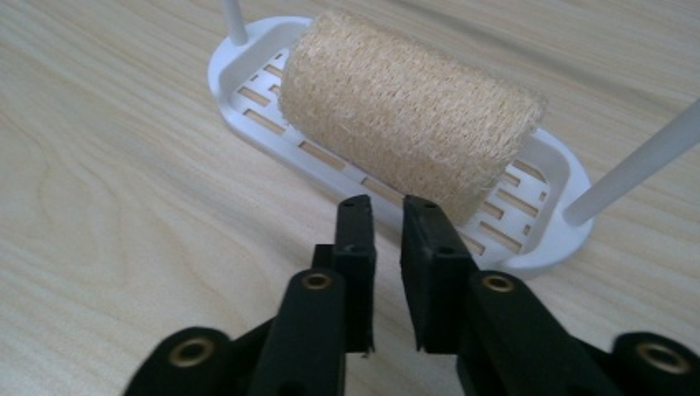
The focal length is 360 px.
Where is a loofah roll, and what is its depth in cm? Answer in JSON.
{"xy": [428, 121], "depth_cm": 10.4}
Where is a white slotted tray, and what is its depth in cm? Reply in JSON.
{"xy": [520, 238], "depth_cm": 13.6}
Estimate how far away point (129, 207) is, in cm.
13.9
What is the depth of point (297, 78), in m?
0.120
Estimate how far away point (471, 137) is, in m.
0.101
